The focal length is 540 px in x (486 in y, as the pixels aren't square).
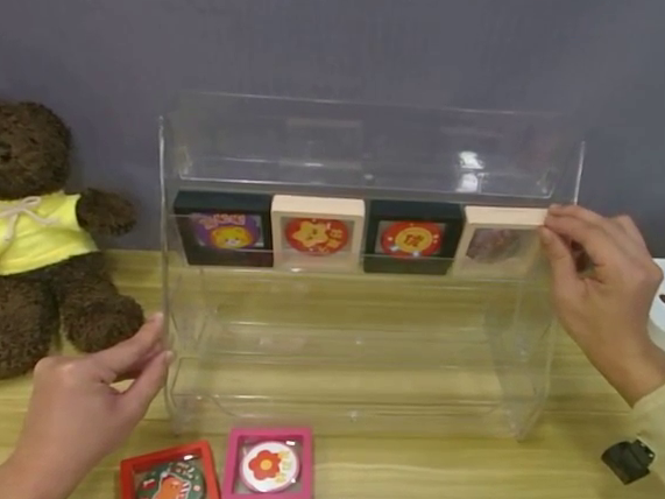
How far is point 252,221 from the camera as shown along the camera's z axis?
42.4 centimetres

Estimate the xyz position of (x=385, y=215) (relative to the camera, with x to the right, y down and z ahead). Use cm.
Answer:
(4.1, -2.9, 41.7)

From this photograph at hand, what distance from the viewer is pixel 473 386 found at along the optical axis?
52.7 centimetres

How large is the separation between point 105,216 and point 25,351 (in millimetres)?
161

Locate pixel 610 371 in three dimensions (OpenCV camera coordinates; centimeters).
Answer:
(19.6, 9.6, 37.0)

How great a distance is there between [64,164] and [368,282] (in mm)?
340

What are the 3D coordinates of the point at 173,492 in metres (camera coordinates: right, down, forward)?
(-0.125, 0.211, 0.418)

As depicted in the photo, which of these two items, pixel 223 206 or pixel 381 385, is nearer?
pixel 223 206

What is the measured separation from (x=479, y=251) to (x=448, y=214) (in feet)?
0.161

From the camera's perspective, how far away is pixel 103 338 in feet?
1.676

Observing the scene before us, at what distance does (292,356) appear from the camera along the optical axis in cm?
54.7

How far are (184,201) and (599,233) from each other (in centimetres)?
30.1

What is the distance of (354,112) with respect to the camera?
0.511 meters

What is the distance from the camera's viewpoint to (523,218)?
404 mm

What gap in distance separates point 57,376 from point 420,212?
27.8cm

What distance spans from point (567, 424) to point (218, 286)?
39.0cm

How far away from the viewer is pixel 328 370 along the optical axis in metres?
0.535

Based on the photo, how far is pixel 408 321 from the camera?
586 millimetres

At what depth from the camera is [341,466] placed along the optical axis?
447 millimetres
